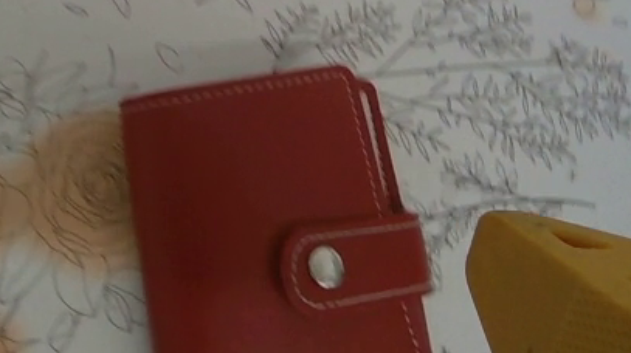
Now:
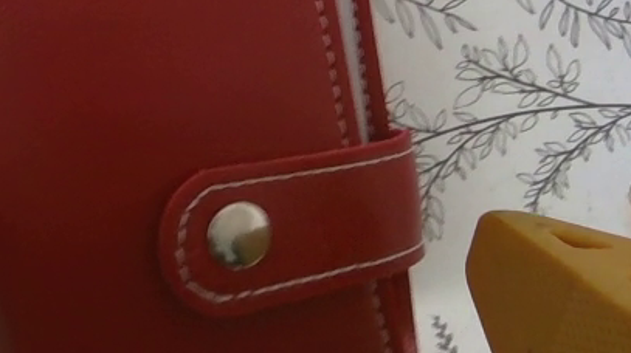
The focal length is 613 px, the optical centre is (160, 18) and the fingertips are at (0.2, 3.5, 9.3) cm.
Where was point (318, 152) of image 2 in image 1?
[365, 220]
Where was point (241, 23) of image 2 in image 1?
[320, 141]
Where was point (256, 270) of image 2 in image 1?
[337, 290]
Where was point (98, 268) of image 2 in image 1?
[244, 289]
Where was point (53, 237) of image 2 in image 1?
[216, 270]
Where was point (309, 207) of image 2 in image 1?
[363, 253]
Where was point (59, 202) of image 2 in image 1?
[220, 247]
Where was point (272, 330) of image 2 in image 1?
[347, 331]
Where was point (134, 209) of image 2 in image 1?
[264, 252]
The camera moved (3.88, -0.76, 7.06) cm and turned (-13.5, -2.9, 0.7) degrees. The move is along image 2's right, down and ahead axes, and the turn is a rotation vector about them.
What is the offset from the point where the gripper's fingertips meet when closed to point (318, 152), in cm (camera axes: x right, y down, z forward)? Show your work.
Same point in image 1: (365, 220)
Lens distortion: small
Without the rotation = (365, 220) rotated by (13.5, 2.9, -0.7) degrees = (391, 68)
Disparity in y = 68 - 152 = -84 px
Pixels from centre = 68 - 18 = 50 px
Depth = (focal length * move down - pixels from centre * move ahead) / disparity = (613 * (-0.76) - 50 * 7.06) / (-84) = (-465.88 - 353) / (-84) = -818.88 / (-84) = 9.7 cm
Right of the camera = (x - centre x) * depth / focal length = (318 - 160) * 9.7 / 613 = 2.5 cm
Down from the camera = (y - centre y) * depth / focal length = (152 - 18) * 9.7 / 613 = 2.1 cm
Offset = (right, down, depth) - fingertips = (2.5, 2.1, 9.7) - (0.2, 3.5, 9.3) = (2.3, -1.4, 0.4) cm
If I closed now, would that point be between the fingertips? maybe
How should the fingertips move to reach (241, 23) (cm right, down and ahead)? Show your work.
Same point in image 1: (320, 141)
Lens distortion: small
Without the rotation = (320, 141) rotated by (13.5, 2.9, -0.7) degrees = (351, -7)
Disparity in x = 351 - 241 = 110 px
Pixels from centre = 351 - 160 = 191 px
Depth = (focal length * move right - pixels from centre * move ahead) / disparity = (613 * 3.88 - 191 * 7.06) / 110 = (2378.44 - 1348.46) / 110 = 1029.98 / 110 = 9.4 cm
Right of the camera = (x - centre x) * depth / focal length = (241 - 160) * 9.4 / 613 = 1.2 cm
Down from the camera = (y - centre y) * depth / focal length = (23 - 18) * 9.4 / 613 = 0.1 cm
Offset = (right, down, depth) - fingertips = (1.2, 0.1, 9.4) - (0.2, 3.5, 9.3) = (1.0, -3.4, 0.1) cm
If I closed now, would that point be between the fingertips? no
